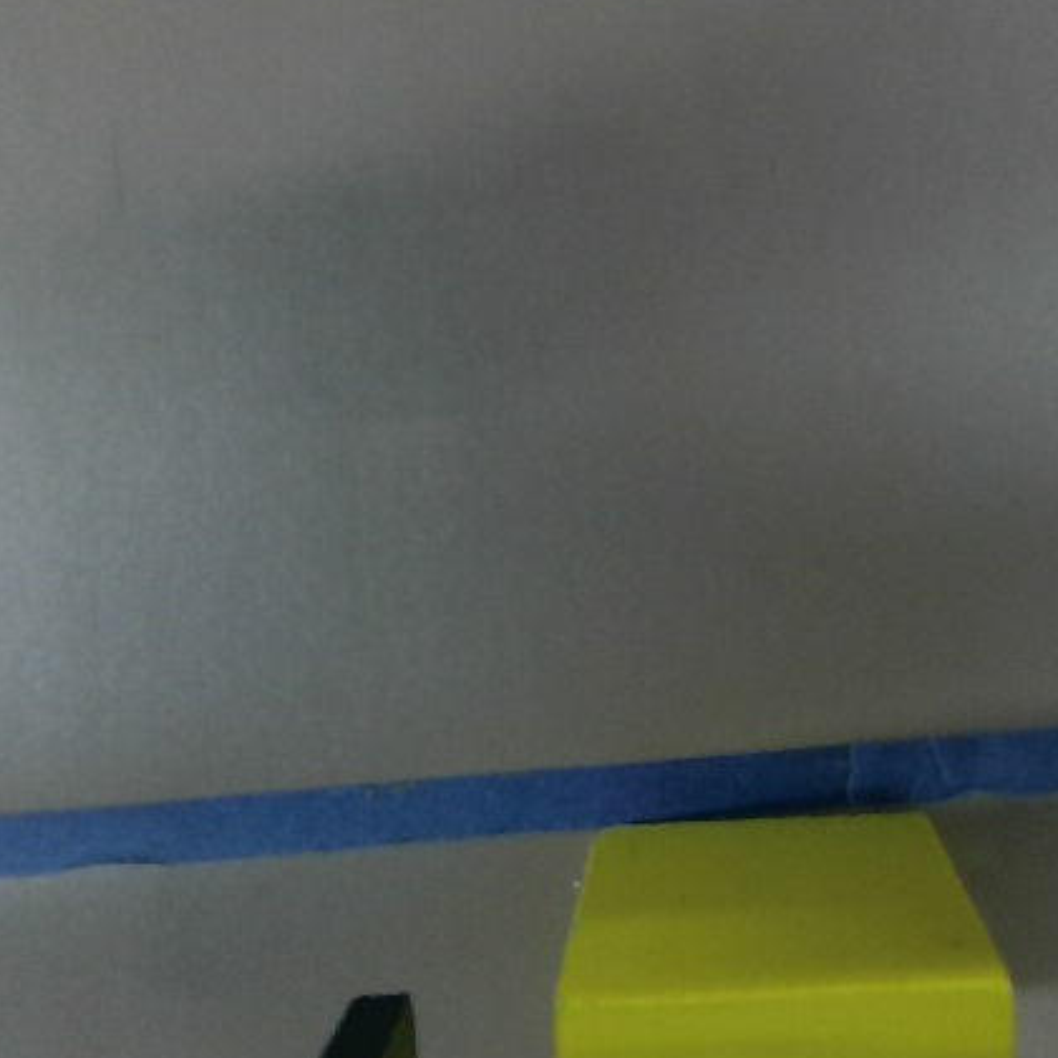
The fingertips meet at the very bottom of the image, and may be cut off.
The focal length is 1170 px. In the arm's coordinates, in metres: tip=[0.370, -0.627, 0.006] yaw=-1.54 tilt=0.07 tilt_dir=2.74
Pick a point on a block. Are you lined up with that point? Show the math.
Block: pixel (784, 988)
Going straight down, the gripper lands at: (762, 1014)
Offset right in the image ≈ 0.001 m
Offset up in the image ≈ 0.021 m
Image right, in the arm's axes = (cos(yaw), sin(yaw)) = (cos(-1.54), sin(-1.54)) = (0.031, -1.000)
Image up, in the arm's axes = (-sin(yaw), cos(yaw)) = (1.000, 0.031)
Move = offset right * image right + offset up * image up = 0.001 * (0.031, -1.000) + 0.021 * (1.000, 0.031) = (0.021, 0.000) m
Target = tip + move = (0.370, -0.627) + (0.021, 0.000) = (0.391, -0.627) m
Length of the move = sqrt(0.021^2 + 0.000^2) = 0.021 m
Lined up (within 0.02 m)? 0.021 >= 0.02, so no
